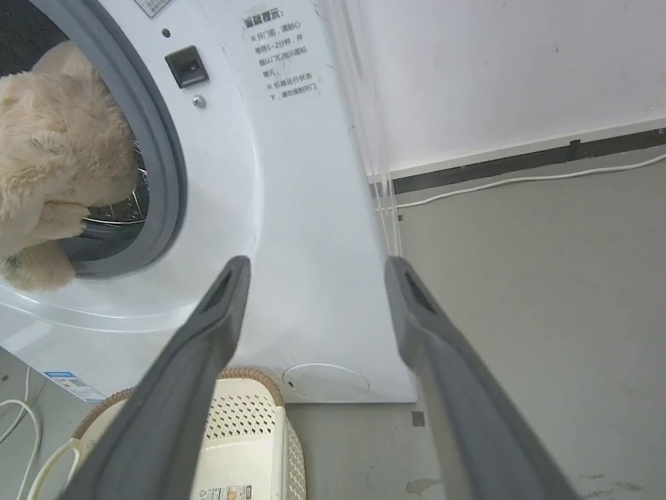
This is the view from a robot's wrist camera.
Operator: Tell me the distance from the camera to the washing machine at <282, 207>. Measure in cm. Digits only.
Robot: 25.6
Operator: Tell me the distance from the camera to the surface at <575, 311>. Measure in cm. Digits only.
Robot: 53.7
Operator: Tell me the distance from the camera to the surface at <320, 273>. Measure in cm. Digits only.
Robot: 30.3
Operator: Tell me the distance from the camera to the surface at <17, 482>. Measure in cm. Digits only.
Robot: 54.6
